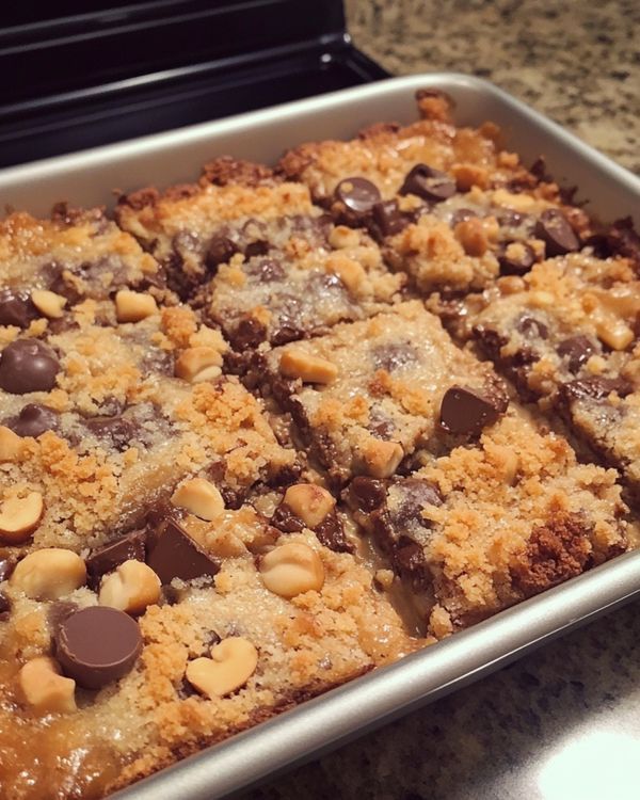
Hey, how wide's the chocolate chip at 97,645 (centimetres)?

Best guess: 1.1cm.

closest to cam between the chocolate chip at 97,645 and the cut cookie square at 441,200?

The chocolate chip is in front.

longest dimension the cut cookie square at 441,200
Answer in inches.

Around 2.3in, longest side.

